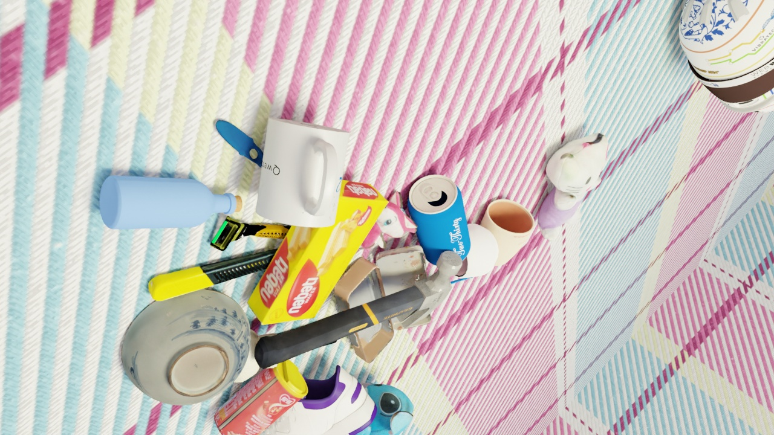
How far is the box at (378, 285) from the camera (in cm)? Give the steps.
Edge pixels: (422, 248), (350, 344)
Actual span ≈ 19.1 cm
Span in the image = √((422 − 350)² + (344 − 248)²) = 120 px
Focal length ≈ 550 px
Depth = focal length × actual span ÷ span in the image = 550 × 19.1 ÷ 120 = 87.5 cm
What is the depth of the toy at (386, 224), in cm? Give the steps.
Edge pixels: (361, 247), (412, 221)
Actual span ≈ 7.7 cm
Span in the image = √((412 − 361)² + (247 − 221)²) = 57 px
Depth = focal length × actual span ÷ span in the image = 550 × 7.7 ÷ 57 = 74.3 cm
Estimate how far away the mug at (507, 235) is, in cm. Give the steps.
Edge pixels: (491, 201), (512, 258)
Actual span ≈ 10.8 cm
Span in the image = √((512 − 491)² + (258 − 201)²) = 61 px
Depth = focal length × actual span ÷ span in the image = 550 × 10.8 ÷ 61 = 97.4 cm
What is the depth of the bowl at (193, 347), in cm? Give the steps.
Edge pixels: (120, 347), (250, 347)
Actual span ≈ 14.7 cm
Span in the image = 250 − 120 = 130 px
Depth = focal length × actual span ÷ span in the image = 550 × 14.7 ÷ 130 = 62.2 cm
